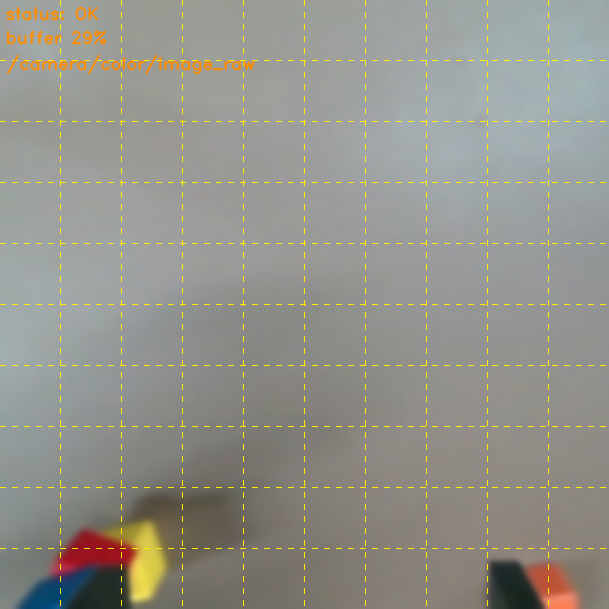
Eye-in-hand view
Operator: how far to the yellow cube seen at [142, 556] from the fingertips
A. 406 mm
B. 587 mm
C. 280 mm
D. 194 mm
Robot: A. 406 mm
